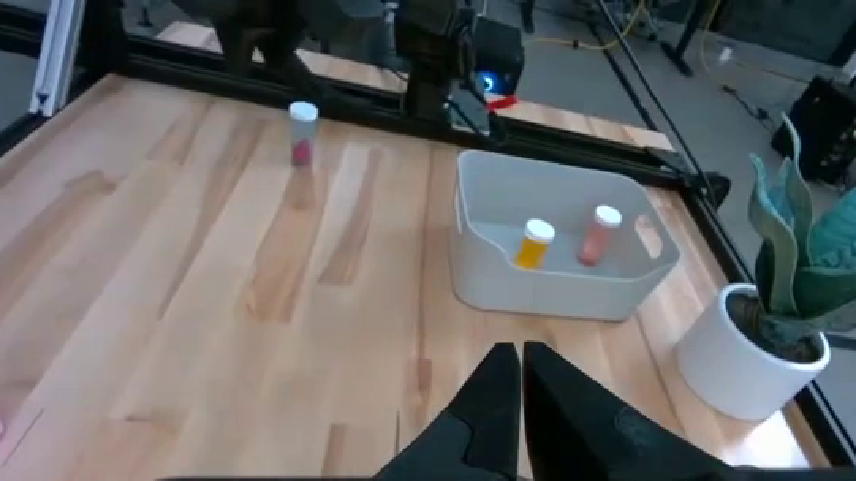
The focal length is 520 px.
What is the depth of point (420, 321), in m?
0.426
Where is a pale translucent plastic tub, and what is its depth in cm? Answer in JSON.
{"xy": [511, 189], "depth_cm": 52.0}
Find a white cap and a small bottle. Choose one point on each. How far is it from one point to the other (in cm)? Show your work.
White cap: pixel (540, 231), depth ≈ 45.2 cm
Small bottle: pixel (606, 219), depth ≈ 49.4 cm
Offset in the image plane ≈ 7.1 cm
Depth offset = 49.4 - 45.2 = 4.2 cm
Straight-line distance = √(offset in the image plane² + depth offset²) = √(7.1² + 4.2²) = 8.2 cm
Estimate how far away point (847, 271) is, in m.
0.315
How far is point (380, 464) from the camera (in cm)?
32.9
